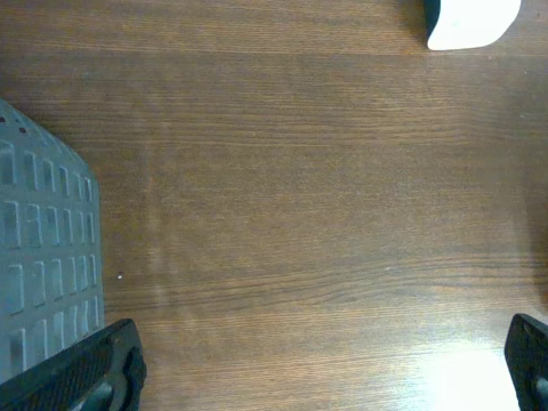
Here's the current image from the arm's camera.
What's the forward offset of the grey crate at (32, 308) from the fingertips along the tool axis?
around 0.106 m
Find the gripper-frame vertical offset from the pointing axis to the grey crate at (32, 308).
down: 0.086 m
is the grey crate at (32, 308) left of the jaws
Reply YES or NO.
YES
